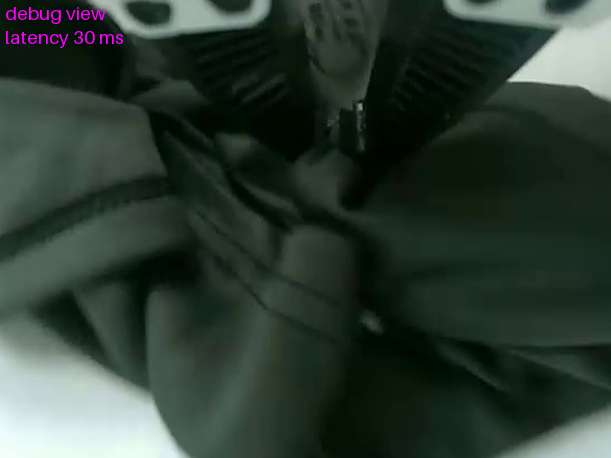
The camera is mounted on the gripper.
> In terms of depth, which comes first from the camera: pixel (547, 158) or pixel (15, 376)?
Pixel (547, 158).
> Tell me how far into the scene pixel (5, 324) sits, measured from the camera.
6.4 inches.
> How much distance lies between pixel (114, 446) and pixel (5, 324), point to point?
2.1 inches.
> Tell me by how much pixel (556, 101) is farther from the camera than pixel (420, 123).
1.3 inches.
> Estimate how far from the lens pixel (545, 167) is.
5.1 inches.
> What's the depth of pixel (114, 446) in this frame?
5.9 inches.
